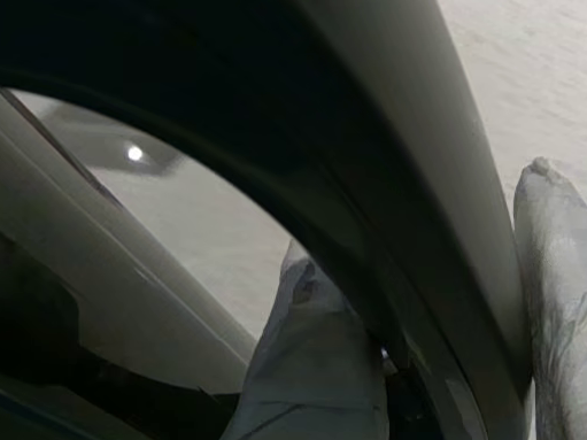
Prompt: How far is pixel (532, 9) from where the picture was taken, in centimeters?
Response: 31.7

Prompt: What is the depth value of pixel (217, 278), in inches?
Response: 11.6

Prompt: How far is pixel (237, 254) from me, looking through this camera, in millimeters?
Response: 298

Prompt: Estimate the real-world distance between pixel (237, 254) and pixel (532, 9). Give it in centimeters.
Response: 16.7

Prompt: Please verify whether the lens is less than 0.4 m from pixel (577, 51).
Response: Yes

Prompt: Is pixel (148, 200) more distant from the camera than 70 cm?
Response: No

